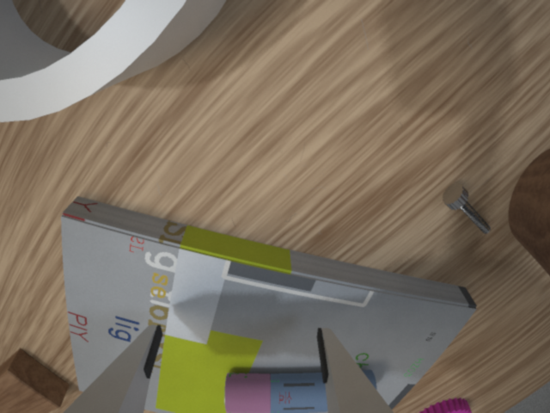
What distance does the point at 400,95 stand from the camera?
0.363 ft

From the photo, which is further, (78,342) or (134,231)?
(78,342)

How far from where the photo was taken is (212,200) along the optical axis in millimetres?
127

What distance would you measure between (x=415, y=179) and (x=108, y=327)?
136 millimetres

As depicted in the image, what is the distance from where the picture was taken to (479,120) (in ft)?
0.375

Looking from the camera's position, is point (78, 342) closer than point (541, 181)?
No

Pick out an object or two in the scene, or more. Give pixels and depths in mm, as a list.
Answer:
- block [21, 387]: 159 mm
- book [239, 308]: 133 mm
- bolt [458, 200]: 119 mm
- battery [278, 392]: 138 mm

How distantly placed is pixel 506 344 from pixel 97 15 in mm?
253

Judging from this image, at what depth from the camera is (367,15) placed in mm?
98

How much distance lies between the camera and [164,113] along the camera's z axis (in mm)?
112

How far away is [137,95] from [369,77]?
0.074 m

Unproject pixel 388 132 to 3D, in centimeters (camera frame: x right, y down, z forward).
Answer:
(3.8, -2.5, 11.7)

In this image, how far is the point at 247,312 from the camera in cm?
13.4

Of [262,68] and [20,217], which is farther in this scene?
[20,217]

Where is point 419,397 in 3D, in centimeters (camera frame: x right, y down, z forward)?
(9.1, 11.9, 19.4)

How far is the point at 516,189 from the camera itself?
126 mm

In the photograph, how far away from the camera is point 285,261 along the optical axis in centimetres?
13.0

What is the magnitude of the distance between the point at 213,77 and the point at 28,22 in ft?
0.229
